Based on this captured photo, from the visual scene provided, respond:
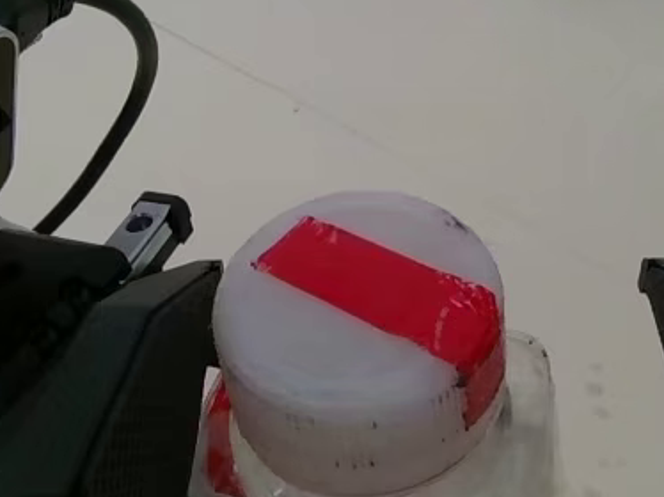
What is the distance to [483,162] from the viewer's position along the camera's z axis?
38.3cm

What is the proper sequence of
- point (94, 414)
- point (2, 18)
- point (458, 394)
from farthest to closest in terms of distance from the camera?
point (2, 18) > point (458, 394) > point (94, 414)

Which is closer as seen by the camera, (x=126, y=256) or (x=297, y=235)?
(x=297, y=235)

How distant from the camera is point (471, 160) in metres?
0.384

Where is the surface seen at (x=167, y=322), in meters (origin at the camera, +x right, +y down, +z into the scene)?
(-0.018, 0.008, 0.078)

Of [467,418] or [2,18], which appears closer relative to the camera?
[467,418]

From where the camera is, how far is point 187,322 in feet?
0.271

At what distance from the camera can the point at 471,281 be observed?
3.66 inches

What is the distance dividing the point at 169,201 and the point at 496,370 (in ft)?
0.352

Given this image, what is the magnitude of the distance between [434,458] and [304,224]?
0.037 m

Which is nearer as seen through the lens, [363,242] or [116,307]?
[116,307]

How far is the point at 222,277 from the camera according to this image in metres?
0.099

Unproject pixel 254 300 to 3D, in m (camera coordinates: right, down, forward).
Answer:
(-0.010, 0.007, 0.096)

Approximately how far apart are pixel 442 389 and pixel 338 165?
318 millimetres

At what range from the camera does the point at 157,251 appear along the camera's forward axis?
16.9 cm

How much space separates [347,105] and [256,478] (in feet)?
1.160

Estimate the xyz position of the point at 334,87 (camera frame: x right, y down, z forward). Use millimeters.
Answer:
(2, -105, 455)

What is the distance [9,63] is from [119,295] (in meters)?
0.056

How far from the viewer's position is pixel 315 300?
0.094 meters

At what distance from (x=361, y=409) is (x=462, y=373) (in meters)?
0.013

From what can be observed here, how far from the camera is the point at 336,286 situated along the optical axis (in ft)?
0.311

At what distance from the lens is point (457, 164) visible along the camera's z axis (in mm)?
384

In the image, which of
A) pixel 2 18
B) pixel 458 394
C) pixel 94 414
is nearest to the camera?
pixel 94 414
